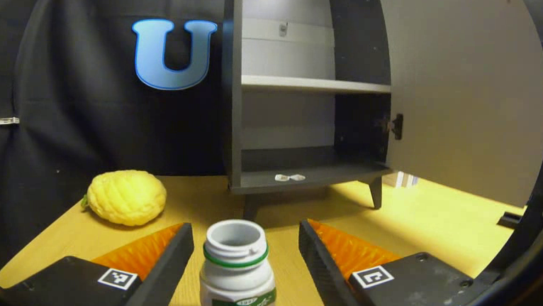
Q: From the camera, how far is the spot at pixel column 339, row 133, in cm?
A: 69.4 cm
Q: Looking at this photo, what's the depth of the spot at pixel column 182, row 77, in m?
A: 0.699 m
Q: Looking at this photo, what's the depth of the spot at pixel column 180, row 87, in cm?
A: 70.5 cm
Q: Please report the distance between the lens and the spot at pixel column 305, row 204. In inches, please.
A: 23.0 in
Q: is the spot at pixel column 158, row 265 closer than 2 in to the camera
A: No
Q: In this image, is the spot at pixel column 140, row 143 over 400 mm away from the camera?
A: Yes
